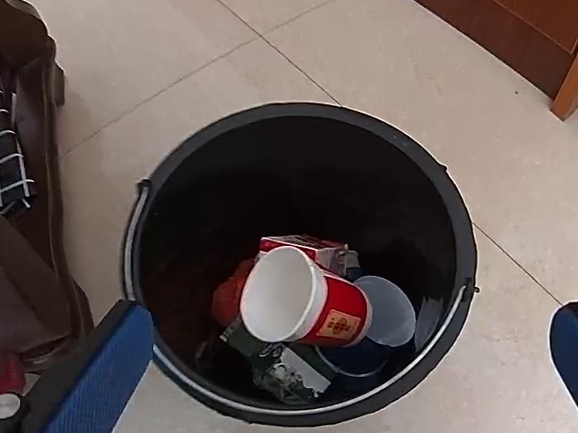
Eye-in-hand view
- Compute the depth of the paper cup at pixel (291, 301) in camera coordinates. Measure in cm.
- 31.3 cm.
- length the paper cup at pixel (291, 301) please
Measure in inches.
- 3.7 in.
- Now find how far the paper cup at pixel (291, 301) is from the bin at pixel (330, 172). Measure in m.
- 0.141 m.
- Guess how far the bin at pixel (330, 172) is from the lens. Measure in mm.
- 423 mm.
